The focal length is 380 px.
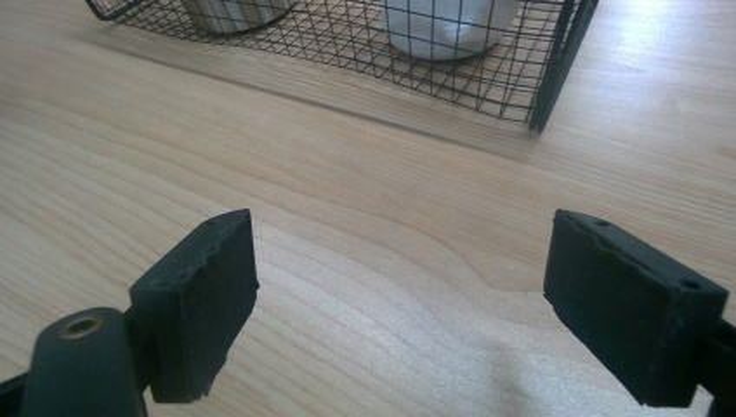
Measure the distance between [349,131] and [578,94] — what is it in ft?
0.41

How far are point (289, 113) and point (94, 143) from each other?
123 millimetres

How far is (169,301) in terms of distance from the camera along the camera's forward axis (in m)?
0.06

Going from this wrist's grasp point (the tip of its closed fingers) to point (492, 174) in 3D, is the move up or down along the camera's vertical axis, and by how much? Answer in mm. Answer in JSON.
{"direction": "up", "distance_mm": 22}

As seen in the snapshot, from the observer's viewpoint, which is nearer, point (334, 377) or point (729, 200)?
point (334, 377)

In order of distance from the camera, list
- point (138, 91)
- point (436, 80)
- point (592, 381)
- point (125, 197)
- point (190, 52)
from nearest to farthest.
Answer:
point (592, 381) → point (125, 197) → point (436, 80) → point (138, 91) → point (190, 52)

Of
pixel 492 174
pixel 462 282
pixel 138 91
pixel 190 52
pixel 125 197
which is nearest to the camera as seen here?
pixel 462 282

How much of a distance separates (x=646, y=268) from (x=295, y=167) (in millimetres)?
159

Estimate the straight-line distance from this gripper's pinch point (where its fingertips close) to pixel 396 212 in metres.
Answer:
0.06

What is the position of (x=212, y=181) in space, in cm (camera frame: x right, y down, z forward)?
(-8.2, -1.4, 19.9)

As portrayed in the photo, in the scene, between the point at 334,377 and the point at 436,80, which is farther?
the point at 436,80

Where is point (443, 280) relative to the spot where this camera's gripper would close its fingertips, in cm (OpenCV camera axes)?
(2.2, 2.2, 3.8)

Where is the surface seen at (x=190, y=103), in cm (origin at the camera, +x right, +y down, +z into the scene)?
(-11.5, -6.8, 24.4)

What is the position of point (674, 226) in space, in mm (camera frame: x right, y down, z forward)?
(124, 8, 151)

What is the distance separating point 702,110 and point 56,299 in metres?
0.32

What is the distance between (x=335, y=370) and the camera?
0.14 m

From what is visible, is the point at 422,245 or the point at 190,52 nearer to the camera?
the point at 422,245

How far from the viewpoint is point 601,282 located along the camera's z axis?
79mm

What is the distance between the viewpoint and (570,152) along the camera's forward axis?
0.594 ft

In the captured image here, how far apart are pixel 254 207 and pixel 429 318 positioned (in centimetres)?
9.9

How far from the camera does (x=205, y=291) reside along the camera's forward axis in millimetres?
71

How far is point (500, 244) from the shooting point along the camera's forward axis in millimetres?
157

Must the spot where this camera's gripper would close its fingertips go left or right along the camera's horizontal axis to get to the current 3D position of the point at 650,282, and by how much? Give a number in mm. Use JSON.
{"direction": "right", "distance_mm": 41}

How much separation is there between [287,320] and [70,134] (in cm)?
20.4

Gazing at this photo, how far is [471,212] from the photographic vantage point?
0.17 m

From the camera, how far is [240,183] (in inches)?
7.68

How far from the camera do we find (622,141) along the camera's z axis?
0.18 metres
